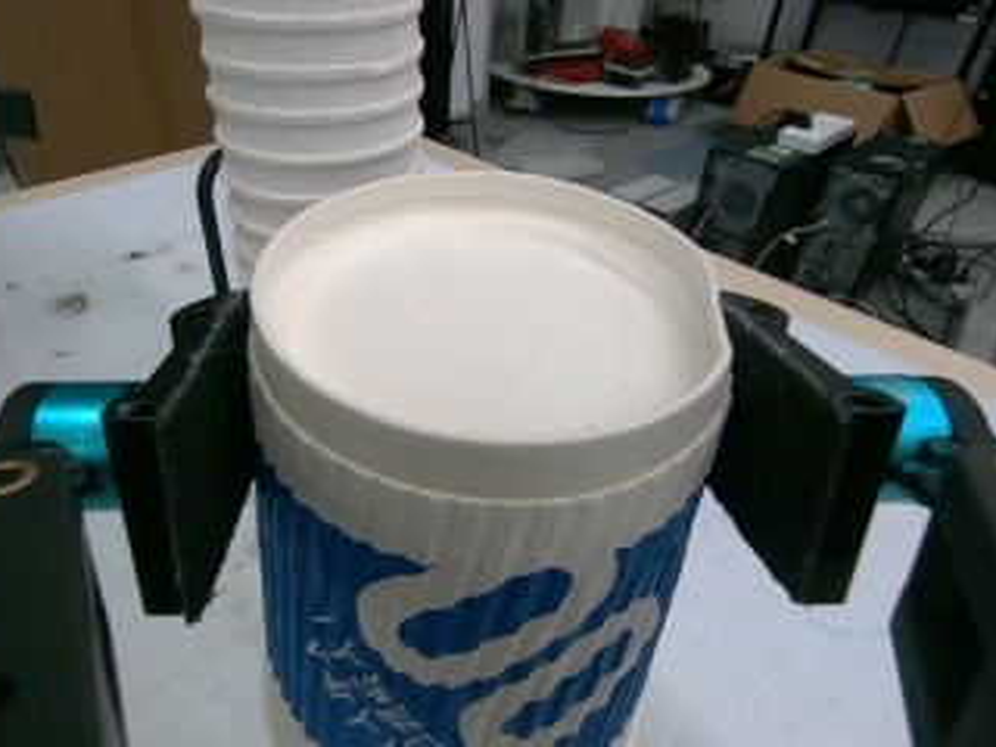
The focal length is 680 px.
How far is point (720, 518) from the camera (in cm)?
28.7
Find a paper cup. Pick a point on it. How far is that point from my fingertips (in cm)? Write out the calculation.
Where the fingertips would meet: pixel (470, 412), depth: about 11.2 cm
Paper cup: pixel (487, 350), depth: about 8.1 cm
Ahead = object depth - fingertip depth = 8.1 - 11.2 = -3.1 cm
Right of the fingertips: about 0.0 cm
Down from the fingertips: about -0.9 cm
Straight-line distance = sqrt(ahead^2 + right^2 + down^2) = sqrt((-3.1)^2 + 0.0^2 + (-0.9)^2) = 3.2 cm
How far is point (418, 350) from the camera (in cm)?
8.0
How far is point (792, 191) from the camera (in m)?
1.480
